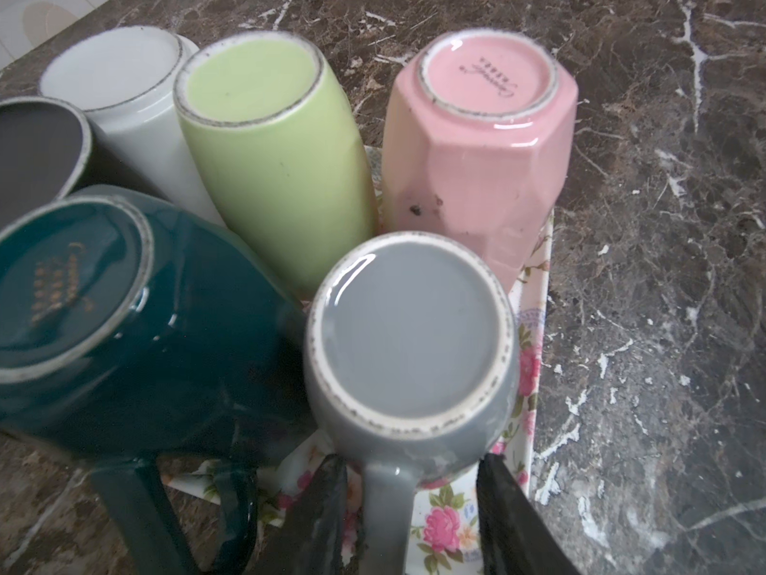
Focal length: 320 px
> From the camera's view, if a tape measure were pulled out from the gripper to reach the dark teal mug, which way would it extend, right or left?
left
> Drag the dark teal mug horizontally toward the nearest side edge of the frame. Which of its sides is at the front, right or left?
left
